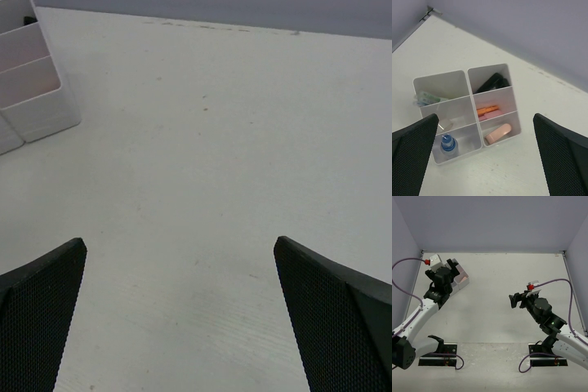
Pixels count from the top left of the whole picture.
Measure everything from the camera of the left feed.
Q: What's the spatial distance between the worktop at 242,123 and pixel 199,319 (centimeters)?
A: Just about 26.9 cm.
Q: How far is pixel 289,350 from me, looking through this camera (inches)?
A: It's about 11.9 in away.
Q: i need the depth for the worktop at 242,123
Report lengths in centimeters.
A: Approximately 45.3 cm.
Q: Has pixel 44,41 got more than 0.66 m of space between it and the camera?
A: no
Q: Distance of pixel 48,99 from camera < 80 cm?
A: yes
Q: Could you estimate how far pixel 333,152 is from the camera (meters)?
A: That's 0.411 m.
